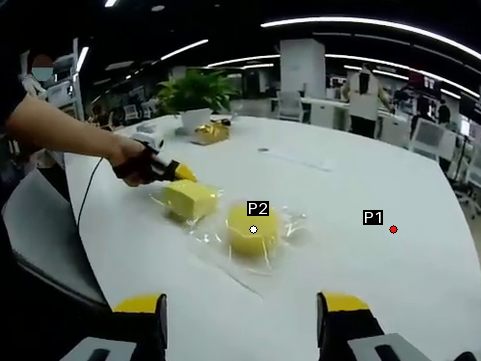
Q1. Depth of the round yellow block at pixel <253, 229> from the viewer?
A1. Close to 10.9 inches.

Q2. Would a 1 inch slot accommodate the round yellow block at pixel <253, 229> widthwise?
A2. No

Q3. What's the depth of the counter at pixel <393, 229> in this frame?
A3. Approximately 11.8 inches.

